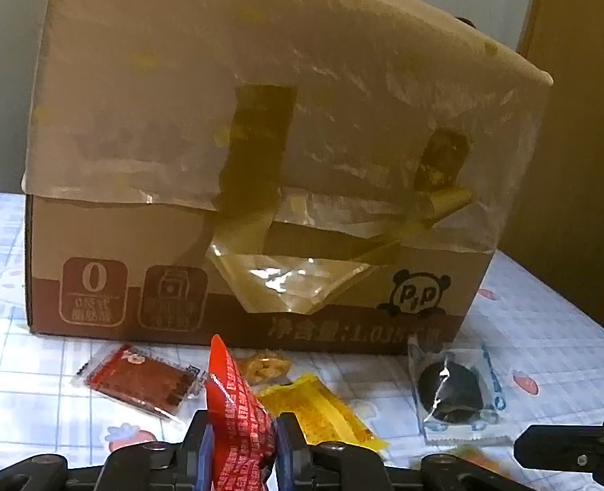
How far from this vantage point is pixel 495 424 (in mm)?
291

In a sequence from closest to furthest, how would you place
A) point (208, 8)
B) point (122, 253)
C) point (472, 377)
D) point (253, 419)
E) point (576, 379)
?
1. point (253, 419)
2. point (208, 8)
3. point (122, 253)
4. point (472, 377)
5. point (576, 379)

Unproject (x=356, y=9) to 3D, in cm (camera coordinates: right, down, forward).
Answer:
(2.8, -11.4, 22.5)

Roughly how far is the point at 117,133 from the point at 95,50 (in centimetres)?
4.1

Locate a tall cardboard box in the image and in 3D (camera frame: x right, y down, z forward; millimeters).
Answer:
(266,166), at (-17, -39, 249)

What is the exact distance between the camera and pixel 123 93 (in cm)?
21.2

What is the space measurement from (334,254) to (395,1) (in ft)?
0.45

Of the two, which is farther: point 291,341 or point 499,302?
point 499,302

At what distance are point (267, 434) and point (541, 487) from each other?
0.691ft

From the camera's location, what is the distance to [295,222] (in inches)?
10.26

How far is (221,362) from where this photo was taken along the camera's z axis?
141 millimetres

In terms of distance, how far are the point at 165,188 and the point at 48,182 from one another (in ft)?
0.19

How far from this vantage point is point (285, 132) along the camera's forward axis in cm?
24.4

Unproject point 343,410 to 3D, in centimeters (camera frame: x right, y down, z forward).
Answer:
(2.2, 8.4, 25.2)

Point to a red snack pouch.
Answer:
(239, 455)

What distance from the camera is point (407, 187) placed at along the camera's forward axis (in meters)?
0.28

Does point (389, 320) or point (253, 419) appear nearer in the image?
point (253, 419)

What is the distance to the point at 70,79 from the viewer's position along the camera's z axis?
0.20m

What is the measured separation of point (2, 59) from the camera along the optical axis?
3.640 ft
